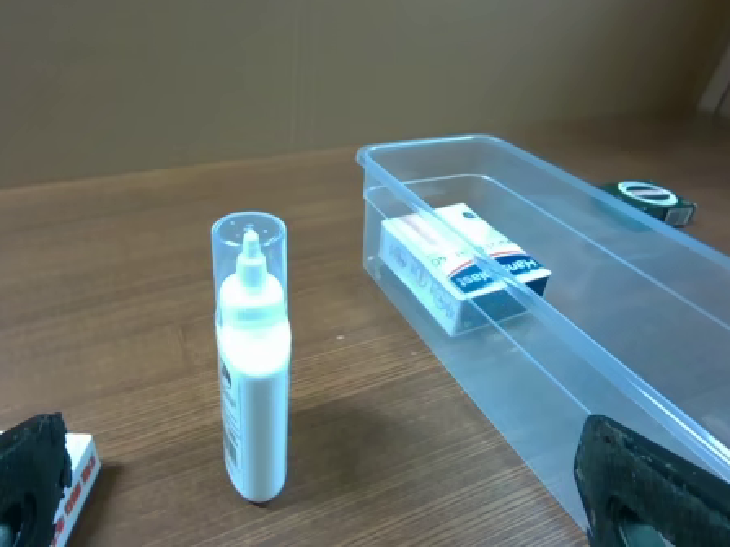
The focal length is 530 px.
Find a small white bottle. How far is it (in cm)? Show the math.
Position in the image: (250, 238)
Edge pixels: (219, 358), (289, 355)
Size in pixels = sqrt((289 - 219)^2 + (358 - 355)^2) = 70 px
True size ≈ 2.8 cm
Distance = focal length * true size / size in pixels = 530 * 2.8 / 70 = 21.2 cm
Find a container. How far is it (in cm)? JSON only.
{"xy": [662, 342], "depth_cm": 33.2}
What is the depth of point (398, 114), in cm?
68.2
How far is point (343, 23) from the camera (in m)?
0.588
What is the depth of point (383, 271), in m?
0.402
